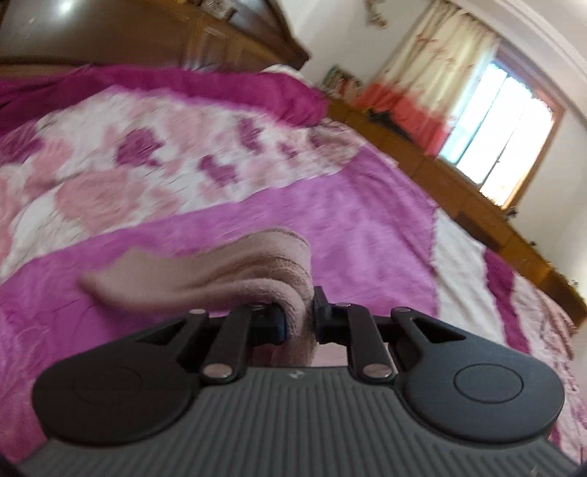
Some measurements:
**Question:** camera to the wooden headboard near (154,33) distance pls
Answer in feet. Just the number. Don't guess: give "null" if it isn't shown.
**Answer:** 1.9

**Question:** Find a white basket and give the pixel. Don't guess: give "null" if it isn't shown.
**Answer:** null

